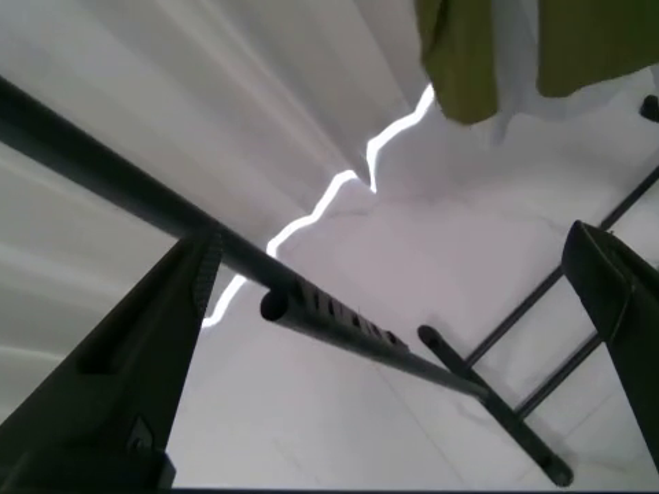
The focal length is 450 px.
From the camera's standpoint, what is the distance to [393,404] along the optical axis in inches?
38.88

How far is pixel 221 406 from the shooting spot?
1.212 meters

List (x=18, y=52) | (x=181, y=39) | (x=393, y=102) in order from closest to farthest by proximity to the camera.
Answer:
(x=18, y=52), (x=181, y=39), (x=393, y=102)

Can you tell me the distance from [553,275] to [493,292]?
0.131 metres

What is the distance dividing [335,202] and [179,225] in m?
1.040

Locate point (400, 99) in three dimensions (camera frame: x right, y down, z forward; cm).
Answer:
(19.4, -40.2, 120.3)

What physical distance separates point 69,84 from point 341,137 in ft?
1.991

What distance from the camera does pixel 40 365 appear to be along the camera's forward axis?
1.055 meters

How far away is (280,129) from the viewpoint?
1.055 metres

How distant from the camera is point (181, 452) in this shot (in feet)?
3.992

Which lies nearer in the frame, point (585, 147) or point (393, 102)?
point (585, 147)

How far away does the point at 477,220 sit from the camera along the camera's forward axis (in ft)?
3.468

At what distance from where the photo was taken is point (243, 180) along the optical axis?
109.2 cm

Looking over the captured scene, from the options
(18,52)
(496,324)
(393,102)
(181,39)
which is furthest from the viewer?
(393,102)

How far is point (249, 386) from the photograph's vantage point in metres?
1.193

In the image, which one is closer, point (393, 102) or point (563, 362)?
point (563, 362)

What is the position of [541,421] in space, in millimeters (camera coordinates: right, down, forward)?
(411, 339, 832)

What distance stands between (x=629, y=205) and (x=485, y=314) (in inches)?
14.92

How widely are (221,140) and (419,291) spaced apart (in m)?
0.569

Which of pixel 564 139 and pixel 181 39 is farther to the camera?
pixel 564 139

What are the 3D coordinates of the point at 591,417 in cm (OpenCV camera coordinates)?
(48.8, 31.9, 79.3)

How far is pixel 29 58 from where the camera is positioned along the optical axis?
70.3 cm

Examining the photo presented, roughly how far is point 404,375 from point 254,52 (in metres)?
0.756
